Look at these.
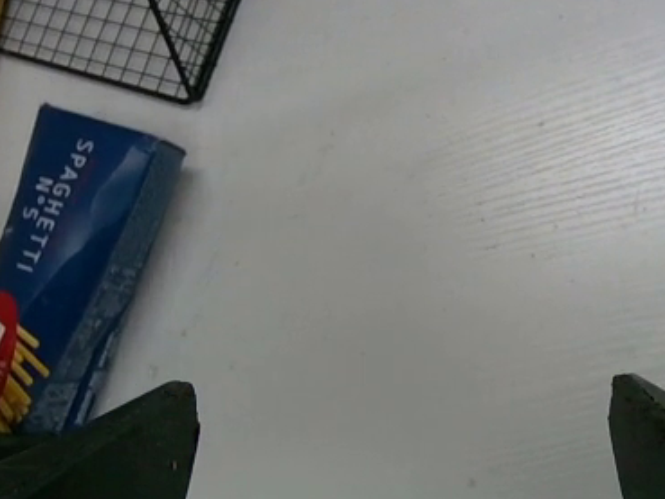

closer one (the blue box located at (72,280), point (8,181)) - the blue box located at (72,280)
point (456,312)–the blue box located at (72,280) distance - 19.1cm
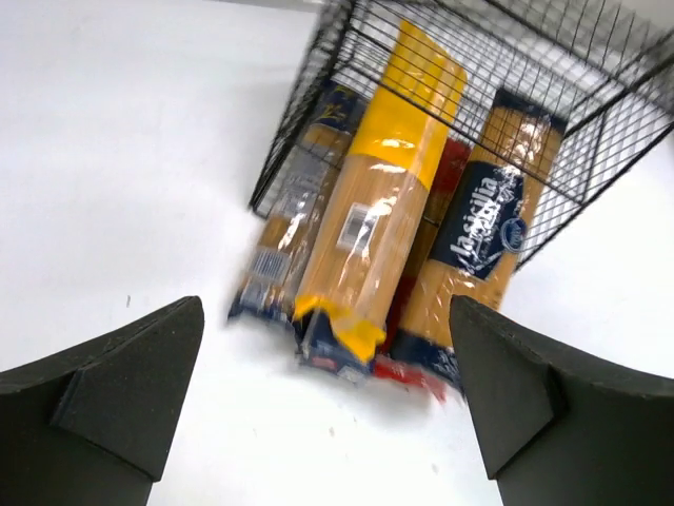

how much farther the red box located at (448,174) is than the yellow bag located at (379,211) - 9.5cm
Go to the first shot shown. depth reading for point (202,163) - 40.3cm
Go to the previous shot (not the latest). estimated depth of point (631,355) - 30.1cm
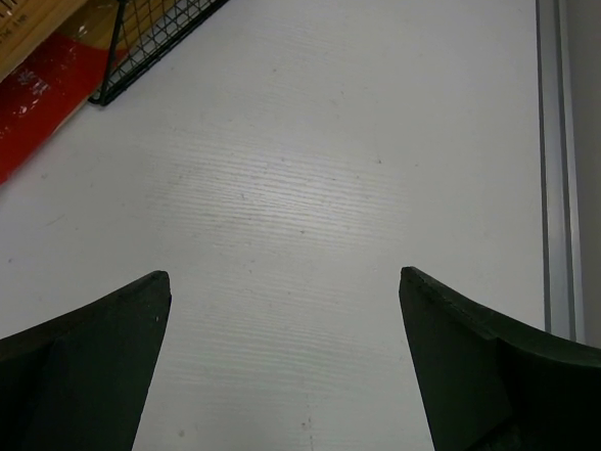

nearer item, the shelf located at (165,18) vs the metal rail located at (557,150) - the shelf
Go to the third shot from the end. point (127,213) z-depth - 37.9cm
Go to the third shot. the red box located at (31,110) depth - 26.7cm
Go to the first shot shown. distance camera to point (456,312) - 33.4cm
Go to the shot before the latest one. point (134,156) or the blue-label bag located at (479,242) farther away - point (134,156)
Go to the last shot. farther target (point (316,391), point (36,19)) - point (316,391)
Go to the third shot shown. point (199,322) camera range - 29.8cm
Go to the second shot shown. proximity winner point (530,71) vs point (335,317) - point (335,317)
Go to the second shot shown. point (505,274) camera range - 35.0cm
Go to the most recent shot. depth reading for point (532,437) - 6.5cm
